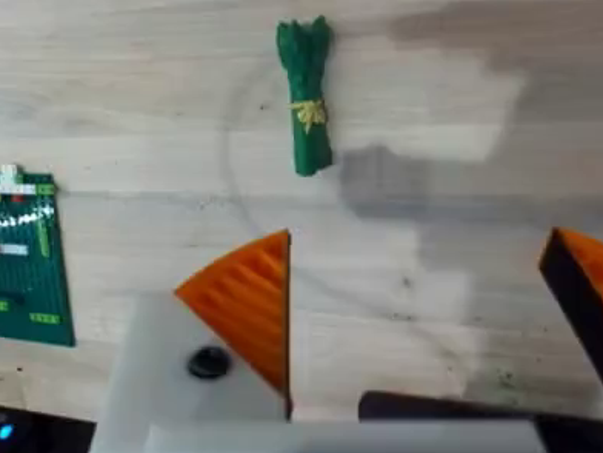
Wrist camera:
Input: Which is nearer to us in this shot, the point at <113, 216> or the point at <316, 39>?
Output: The point at <316, 39>
Input: Which is nearer to us in this shot, the point at <299, 287> or the vegetable at <306, 94>?
Output: The vegetable at <306, 94>
Input: Can you estimate how far the vegetable at <306, 94> is from the point at <460, 327> in inches?
Output: About 7.6 inches
Input: At what distance from the camera does the point at <183, 170> appear in inches?
Output: About 17.1 inches
Input: What's the depth to the point at <193, 43> in inches?
Output: About 16.0 inches
Input: For this image, determine the depth of the point at <226, 73>. I need it in inches.
Output: About 15.9 inches
Input: How long would a straight line from the point at <113, 216> to the point at <226, 73> be in inches?
Output: About 6.3 inches
Input: Estimate how far the point at <183, 170> lies from the point at <316, 39> in the physical scene. I need it in inches.
Output: About 5.8 inches
